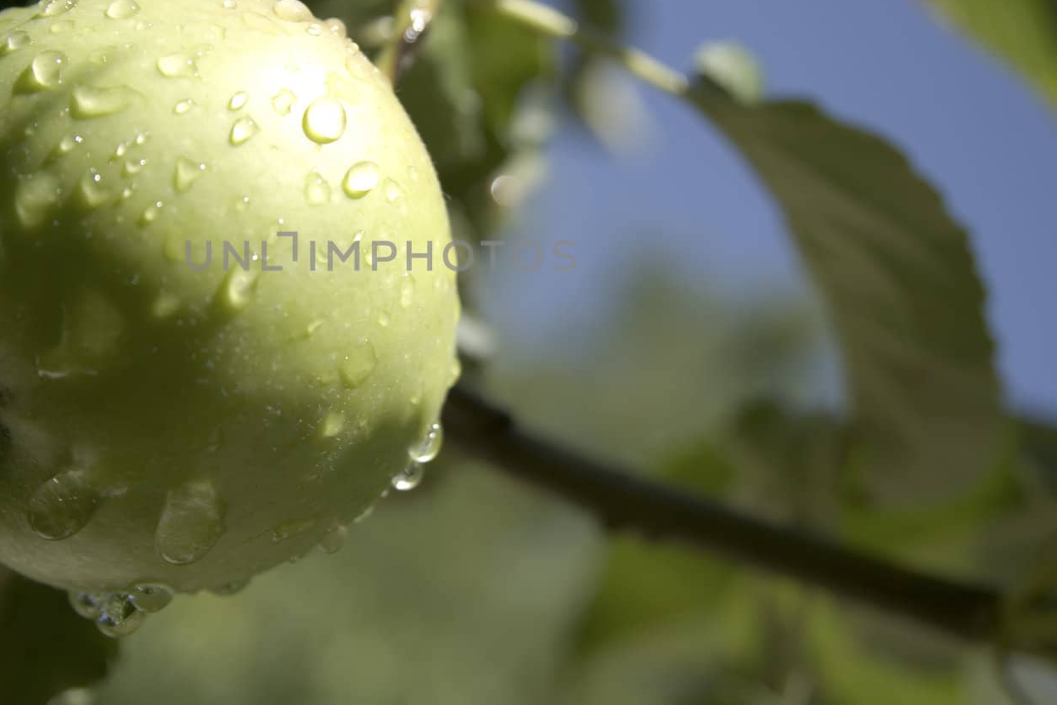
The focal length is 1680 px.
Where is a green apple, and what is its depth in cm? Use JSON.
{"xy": [133, 295], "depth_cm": 16.4}
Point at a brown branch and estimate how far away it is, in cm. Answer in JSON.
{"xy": [721, 527], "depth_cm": 27.6}
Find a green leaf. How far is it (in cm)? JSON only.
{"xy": [884, 294], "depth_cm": 27.1}
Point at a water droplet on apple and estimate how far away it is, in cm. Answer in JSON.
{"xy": [189, 523], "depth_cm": 17.1}
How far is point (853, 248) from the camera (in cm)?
26.9
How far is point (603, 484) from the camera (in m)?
0.27
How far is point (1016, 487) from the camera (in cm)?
35.1
